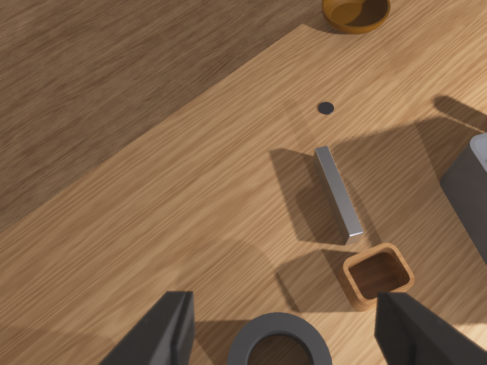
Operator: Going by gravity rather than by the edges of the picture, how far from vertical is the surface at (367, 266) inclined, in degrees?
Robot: around 89°
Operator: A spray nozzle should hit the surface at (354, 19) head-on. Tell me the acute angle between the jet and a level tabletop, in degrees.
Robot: around 90°
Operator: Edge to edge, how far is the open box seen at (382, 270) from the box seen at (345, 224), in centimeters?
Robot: around 2.4 cm
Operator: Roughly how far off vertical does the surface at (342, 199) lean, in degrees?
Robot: around 90°
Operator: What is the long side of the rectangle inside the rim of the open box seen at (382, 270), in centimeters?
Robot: around 6.3 cm
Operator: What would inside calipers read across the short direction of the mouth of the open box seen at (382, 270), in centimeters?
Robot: around 4.9 cm
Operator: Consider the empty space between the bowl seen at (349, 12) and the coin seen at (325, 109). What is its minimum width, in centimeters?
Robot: around 14.4 cm
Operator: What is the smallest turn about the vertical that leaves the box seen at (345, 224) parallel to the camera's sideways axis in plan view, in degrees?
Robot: around 76°
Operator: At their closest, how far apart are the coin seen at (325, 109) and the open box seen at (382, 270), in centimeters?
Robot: around 23.9 cm
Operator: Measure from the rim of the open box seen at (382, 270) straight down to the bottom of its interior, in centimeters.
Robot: around 4.2 cm
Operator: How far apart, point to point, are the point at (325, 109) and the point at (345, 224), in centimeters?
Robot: around 21.9 cm
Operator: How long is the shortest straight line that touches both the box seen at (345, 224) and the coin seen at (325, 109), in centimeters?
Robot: around 8.4 cm
